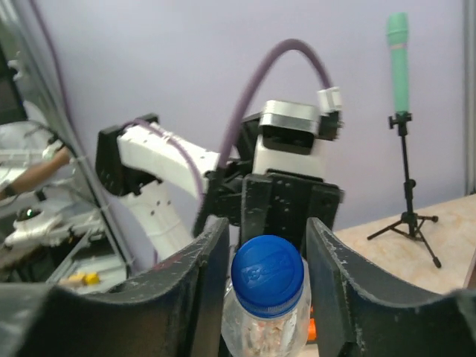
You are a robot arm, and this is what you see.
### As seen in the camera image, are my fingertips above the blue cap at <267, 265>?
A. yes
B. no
A

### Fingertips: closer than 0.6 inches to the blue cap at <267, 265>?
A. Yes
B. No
B

